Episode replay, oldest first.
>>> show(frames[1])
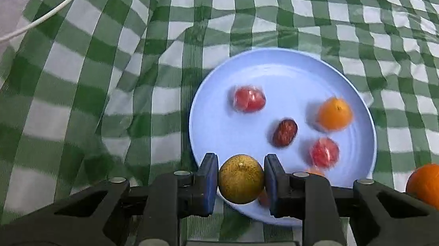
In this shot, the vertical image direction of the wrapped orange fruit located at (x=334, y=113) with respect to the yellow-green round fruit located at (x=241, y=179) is up.
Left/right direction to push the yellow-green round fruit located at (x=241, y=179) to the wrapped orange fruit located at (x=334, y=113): right.
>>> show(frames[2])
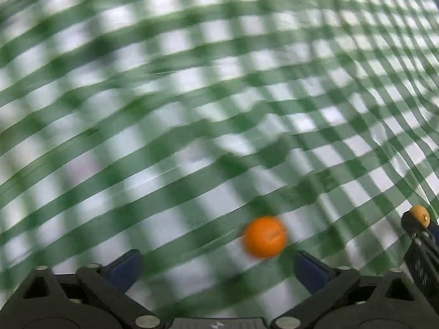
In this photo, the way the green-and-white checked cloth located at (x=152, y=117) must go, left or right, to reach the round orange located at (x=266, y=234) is right.
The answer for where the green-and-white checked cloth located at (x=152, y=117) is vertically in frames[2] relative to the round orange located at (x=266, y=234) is up.
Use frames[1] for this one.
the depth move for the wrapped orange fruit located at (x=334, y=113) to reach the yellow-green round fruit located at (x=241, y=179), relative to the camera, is closer
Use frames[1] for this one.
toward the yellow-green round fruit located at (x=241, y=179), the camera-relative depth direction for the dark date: closer
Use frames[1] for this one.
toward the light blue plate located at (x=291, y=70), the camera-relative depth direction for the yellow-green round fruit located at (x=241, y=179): farther
